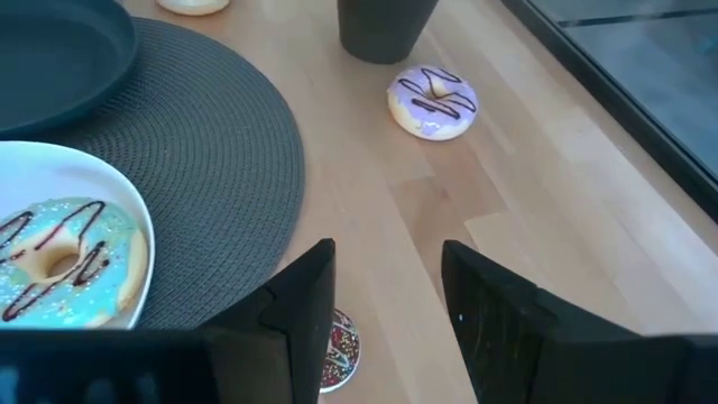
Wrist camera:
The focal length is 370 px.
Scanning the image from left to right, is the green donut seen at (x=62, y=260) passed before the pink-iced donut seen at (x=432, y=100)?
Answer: Yes
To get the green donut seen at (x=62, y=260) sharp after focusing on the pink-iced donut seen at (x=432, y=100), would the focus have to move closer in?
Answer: Yes
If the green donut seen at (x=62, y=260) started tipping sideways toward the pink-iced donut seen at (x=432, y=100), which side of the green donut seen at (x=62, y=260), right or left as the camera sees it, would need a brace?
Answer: Right
